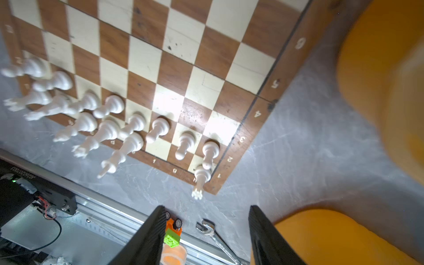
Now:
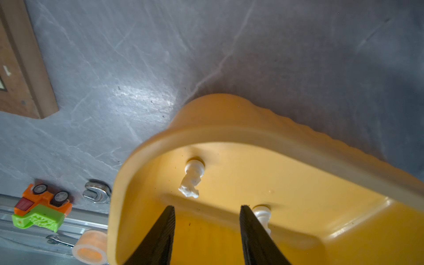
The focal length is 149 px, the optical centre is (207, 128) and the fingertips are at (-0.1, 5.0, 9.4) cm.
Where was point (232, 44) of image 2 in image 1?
[356, 191]
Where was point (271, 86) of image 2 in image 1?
[369, 213]
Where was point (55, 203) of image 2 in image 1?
[176, 228]
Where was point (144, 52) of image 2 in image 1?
[297, 179]
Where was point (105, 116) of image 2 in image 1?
[246, 195]
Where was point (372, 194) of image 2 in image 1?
out of view
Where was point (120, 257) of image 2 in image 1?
out of view
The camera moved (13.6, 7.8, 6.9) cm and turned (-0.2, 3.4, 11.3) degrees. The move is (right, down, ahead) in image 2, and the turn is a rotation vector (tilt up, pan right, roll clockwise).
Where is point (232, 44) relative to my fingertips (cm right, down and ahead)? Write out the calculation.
Match in image 1: (356, 191)
Lens distortion: small
With the camera's turn undone = (356, 191) rotated by (0.2, -3.4, -11.3) degrees = (348, 159)
Disparity in x = 348 - 232 = 116 px
Pixels from centre = 348 - 207 = 141 px
Depth = (focal length * move right - pixels from centre * move ahead) / disparity = (149 * 13.6 - 141 * 6.9) / 116 = (2026.4 - 972.9) / 116 = 1053.5 / 116 = 9.1 cm
Right of the camera ~ 1.5 cm
Down from the camera ~ -4.8 cm
From the fingertips = (right, down, depth) - fingertips = (1.5, -4.8, 9.1) - (-0.1, 5.0, 9.4) = (1.6, -9.8, -0.3) cm
Between the fingers? no
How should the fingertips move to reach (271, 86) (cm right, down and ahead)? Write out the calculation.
Match in image 1: (369, 213)
Lens distortion: small
With the camera's turn undone = (369, 213) rotated by (0.2, -3.4, -11.3) degrees = (363, 177)
Disparity in x = 363 - 271 = 92 px
Pixels from centre = 363 - 207 = 156 px
Depth = (focal length * move right - pixels from centre * move ahead) / disparity = (149 * 13.6 - 156 * 6.9) / 92 = (2026.4 - 1076.4) / 92 = 950 / 92 = 10.3 cm
Right of the camera ~ 4.4 cm
Down from the camera ~ -2.7 cm
From the fingertips = (right, down, depth) - fingertips = (4.4, -2.7, 10.3) - (-0.1, 5.0, 9.4) = (4.5, -7.7, 0.9) cm
Between the fingers? no
